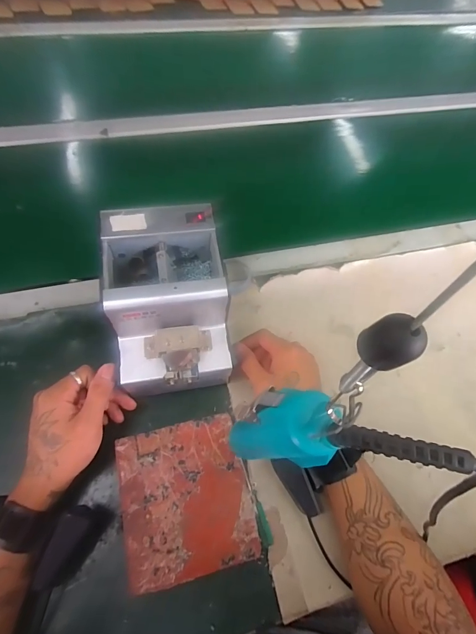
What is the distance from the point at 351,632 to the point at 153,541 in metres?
0.326

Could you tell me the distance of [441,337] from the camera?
0.507 metres

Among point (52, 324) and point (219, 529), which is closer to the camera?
point (219, 529)

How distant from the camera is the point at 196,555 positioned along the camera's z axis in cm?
33.8

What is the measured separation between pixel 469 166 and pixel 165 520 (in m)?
1.360

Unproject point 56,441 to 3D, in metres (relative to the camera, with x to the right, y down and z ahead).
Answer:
(-0.176, 0.121, 0.334)

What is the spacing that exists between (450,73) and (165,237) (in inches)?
58.24

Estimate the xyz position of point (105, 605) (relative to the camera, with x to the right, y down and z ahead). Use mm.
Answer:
(-134, 292, 349)

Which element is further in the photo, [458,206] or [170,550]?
[458,206]

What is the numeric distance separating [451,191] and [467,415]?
105.7 centimetres

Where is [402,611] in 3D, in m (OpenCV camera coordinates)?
(0.149, 0.267, 0.312)

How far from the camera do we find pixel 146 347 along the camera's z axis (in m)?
0.379

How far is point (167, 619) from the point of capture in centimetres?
34.7

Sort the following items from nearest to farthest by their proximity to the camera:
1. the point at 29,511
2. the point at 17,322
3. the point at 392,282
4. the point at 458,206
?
the point at 29,511, the point at 17,322, the point at 392,282, the point at 458,206

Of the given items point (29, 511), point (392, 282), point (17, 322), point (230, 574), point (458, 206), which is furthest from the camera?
point (458, 206)

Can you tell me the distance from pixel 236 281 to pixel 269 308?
2.41 inches

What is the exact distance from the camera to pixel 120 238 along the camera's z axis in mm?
369

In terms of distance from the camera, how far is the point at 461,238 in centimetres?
58.3

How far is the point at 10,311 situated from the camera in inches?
18.02

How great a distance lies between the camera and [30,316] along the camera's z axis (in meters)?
0.455

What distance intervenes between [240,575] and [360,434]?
0.974 feet

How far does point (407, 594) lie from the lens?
314 millimetres

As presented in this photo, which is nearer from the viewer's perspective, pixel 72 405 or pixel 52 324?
pixel 72 405
